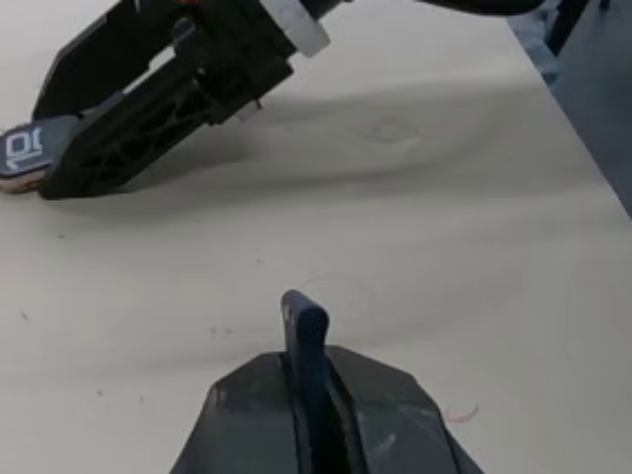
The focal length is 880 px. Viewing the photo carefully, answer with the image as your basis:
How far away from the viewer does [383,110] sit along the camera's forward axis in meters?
0.373

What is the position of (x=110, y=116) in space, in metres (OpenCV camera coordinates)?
(-0.075, -0.043, 0.311)

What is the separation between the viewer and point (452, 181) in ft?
1.097

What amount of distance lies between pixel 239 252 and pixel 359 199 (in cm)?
5.2

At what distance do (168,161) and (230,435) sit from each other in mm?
283

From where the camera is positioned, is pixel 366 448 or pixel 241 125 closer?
pixel 366 448

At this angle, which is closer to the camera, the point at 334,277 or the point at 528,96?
the point at 334,277

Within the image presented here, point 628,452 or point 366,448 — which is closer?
point 366,448

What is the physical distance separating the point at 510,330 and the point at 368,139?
0.370 ft

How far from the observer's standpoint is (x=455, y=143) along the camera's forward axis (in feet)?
1.159

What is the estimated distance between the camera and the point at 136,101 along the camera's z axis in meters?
0.309

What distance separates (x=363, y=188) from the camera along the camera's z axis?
13.09 inches

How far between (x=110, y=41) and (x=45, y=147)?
0.047 metres

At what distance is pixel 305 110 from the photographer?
1.228 feet

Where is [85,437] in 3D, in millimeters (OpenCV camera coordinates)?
(-68, 59, 247)

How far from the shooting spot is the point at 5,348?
0.274 m

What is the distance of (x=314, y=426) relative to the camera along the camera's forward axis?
0.085m

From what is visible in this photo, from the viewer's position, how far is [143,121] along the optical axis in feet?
1.028

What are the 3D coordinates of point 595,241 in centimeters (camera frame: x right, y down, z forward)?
(9.5, 0.2, 31.0)

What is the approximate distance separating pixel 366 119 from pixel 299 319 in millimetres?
288

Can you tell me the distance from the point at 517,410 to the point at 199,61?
0.511ft

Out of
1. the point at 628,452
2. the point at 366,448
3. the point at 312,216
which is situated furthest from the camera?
the point at 312,216

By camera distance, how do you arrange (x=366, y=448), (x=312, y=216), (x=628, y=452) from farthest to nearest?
1. (x=312, y=216)
2. (x=628, y=452)
3. (x=366, y=448)
